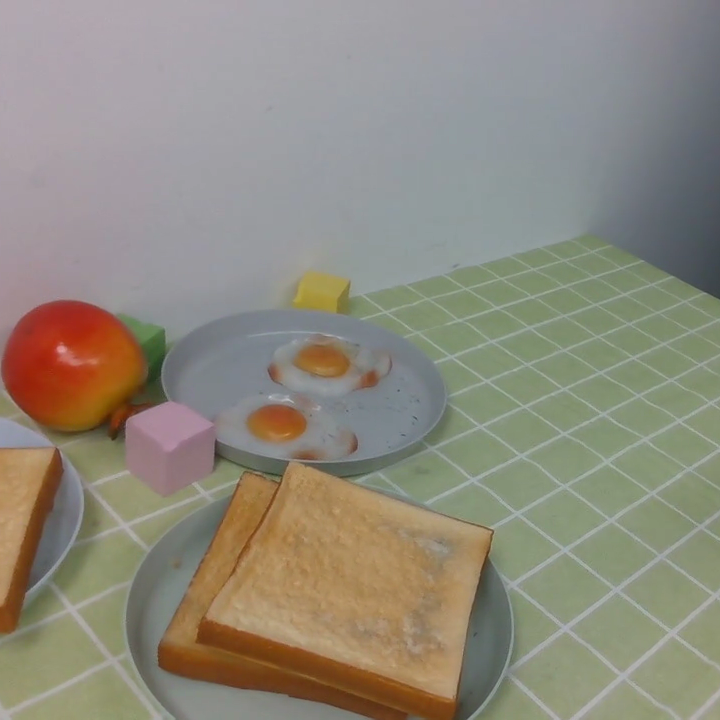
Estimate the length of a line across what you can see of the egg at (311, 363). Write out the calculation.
True size ≈ 8.4 cm
Edges: (273, 353), (378, 381)
Apparent size = √((378 - 273)² + (381 - 353)²) = 109 px
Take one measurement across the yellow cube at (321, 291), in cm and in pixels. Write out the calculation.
True size ≈ 4.1 cm
Edges: (297, 289), (348, 295)
Apparent size = √((348 - 297)² + (295 - 289)²) = 51 px
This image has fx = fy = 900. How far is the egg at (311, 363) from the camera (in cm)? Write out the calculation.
Depth = focal length · true size / apparent size = 900 · 8.4 / 109 = 69.4 cm
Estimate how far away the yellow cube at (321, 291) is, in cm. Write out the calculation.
Depth = focal length · true size / apparent size = 900 · 4.1 / 51 = 72.4 cm
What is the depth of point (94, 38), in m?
0.528
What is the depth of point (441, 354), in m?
0.779
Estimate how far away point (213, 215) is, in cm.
64.9
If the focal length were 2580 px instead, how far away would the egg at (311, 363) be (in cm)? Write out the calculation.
Depth = focal length · true size / apparent size = 2580 · 8.4 / 109 = 198.8 cm
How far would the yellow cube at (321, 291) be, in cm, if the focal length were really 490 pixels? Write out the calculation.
Depth = focal length · true size / apparent size = 490 · 4.1 / 51 = 39.4 cm
